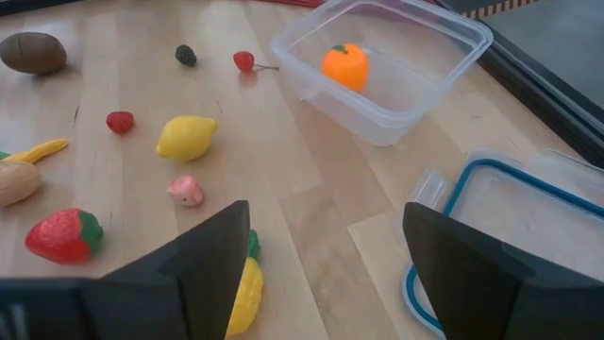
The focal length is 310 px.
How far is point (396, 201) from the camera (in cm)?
27.9
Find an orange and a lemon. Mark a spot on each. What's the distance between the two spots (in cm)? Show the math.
Orange: at (344, 67), depth ≈ 31.7 cm
Lemon: at (187, 132), depth ≈ 29.0 cm
Difference in the image plane ≈ 16.9 cm
Depth difference = 31.7 − 29.0 = 2.7 cm
Total distance = √(difference in the image plane² + depth difference²) = √(16.9² + 2.7²) = 17.1 cm
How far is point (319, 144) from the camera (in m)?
0.321
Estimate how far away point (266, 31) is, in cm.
43.7
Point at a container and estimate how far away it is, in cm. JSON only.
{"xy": [422, 42], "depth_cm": 40.5}
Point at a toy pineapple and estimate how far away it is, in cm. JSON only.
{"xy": [248, 297], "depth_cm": 20.8}
